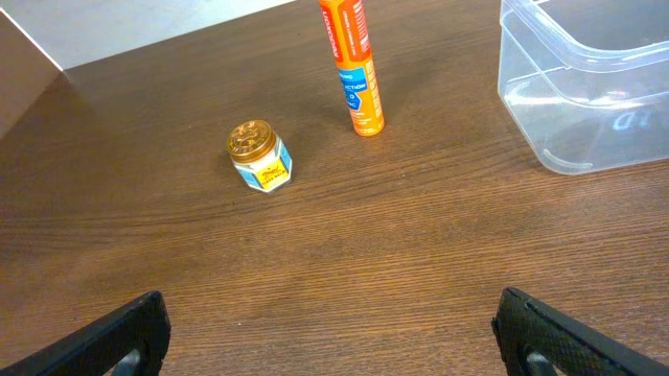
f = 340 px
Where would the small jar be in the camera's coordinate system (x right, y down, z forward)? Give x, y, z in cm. (-6.1, -3.2, 26.2)
